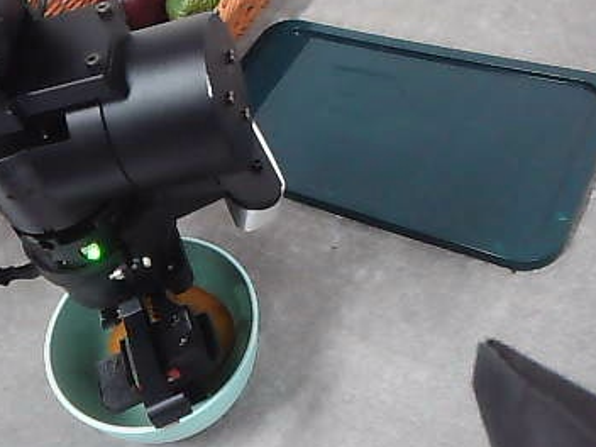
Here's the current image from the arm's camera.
How far left or right of the fingertips is the dark tray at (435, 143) in millimetres?
Right by 162 mm.
What is the remaining forward travel for the fingers to reach the dark tray in millimetres?
Around 381 mm.
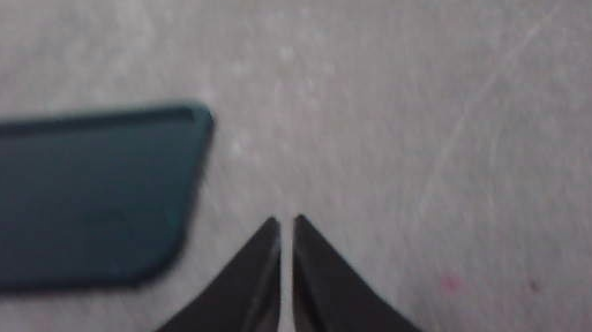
How far left or right of the fingertips is the plate at (45, 197) in millimetres?
Left by 154 mm.
What is the remaining forward travel for the fingers to reach the plate at (45, 197) in millimetres?
Around 189 mm.
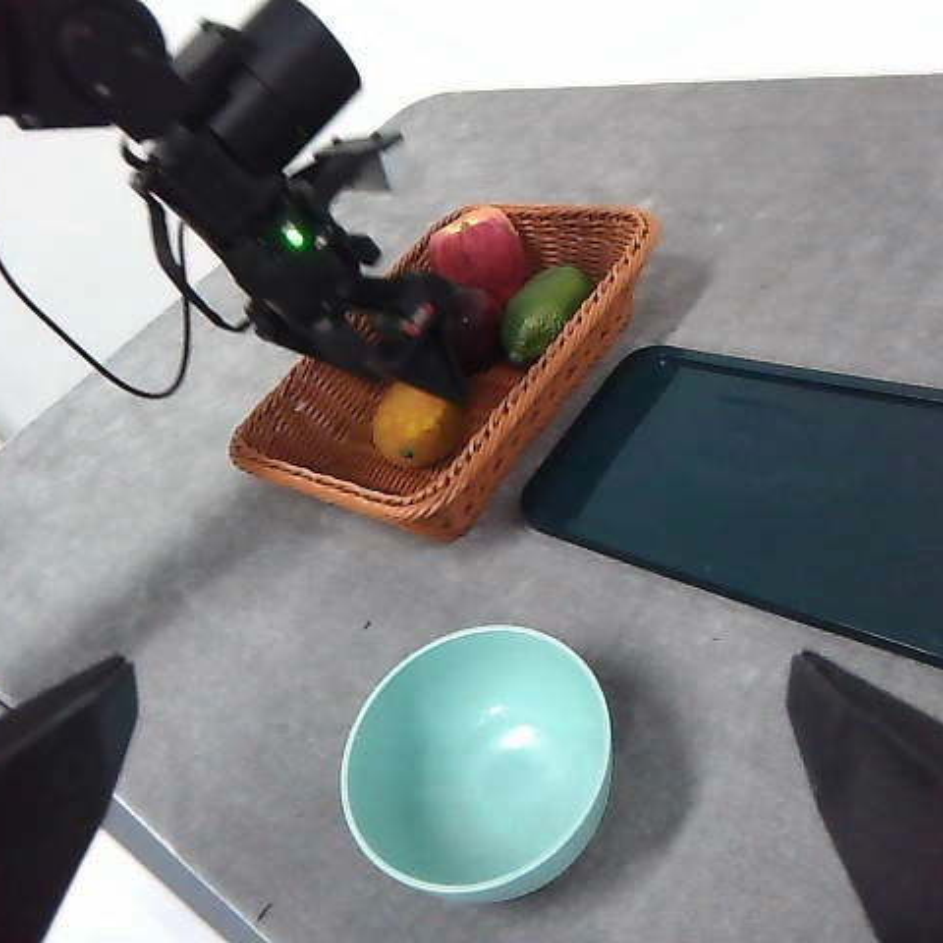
How far left or right of the fingertips is the plate at (800, 503) in millimetres?
Right by 178 mm.
What is the remaining forward travel for the fingers to reach the plate at (800, 503) in millimetres?
Around 325 mm.
